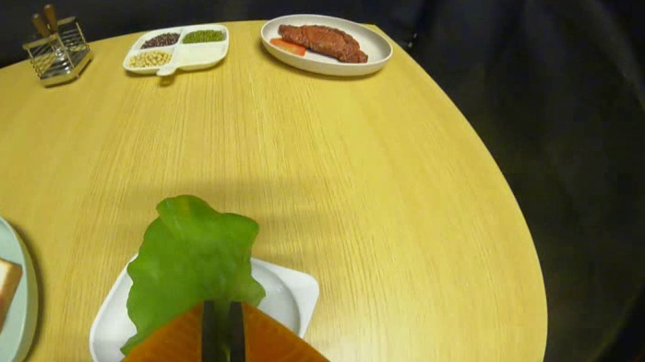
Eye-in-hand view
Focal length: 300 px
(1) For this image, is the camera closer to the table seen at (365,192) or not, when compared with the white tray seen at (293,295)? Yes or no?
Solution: No.
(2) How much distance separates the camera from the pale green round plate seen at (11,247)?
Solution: 157 mm.
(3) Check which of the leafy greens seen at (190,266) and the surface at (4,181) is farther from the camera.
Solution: The surface at (4,181).
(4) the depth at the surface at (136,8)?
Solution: 437 mm.
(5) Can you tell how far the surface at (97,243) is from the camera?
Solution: 200 mm.
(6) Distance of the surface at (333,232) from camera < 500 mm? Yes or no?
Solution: Yes.
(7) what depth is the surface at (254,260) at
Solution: 212 mm.
